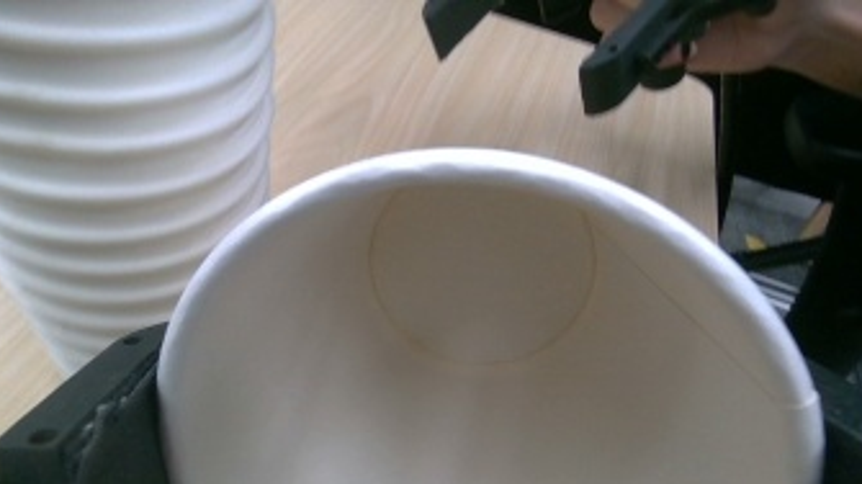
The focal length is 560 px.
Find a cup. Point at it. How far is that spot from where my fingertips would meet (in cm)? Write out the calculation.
Where the fingertips would meet: pixel (428, 346), depth ≈ 11.4 cm
Cup: pixel (492, 397), depth ≈ 12.8 cm
Ahead = object depth - fingertip depth = 12.8 - 11.4 = 1.4 cm
Right of the fingertips ≈ 1.6 cm
Down from the fingertips ≈ 1.3 cm
Distance = √(ahead² + right² + down²) = √(1.4² + 1.6² + 1.3²) = 2.5 cm
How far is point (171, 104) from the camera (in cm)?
12.0
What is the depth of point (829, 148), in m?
0.314
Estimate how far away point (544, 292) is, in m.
0.130
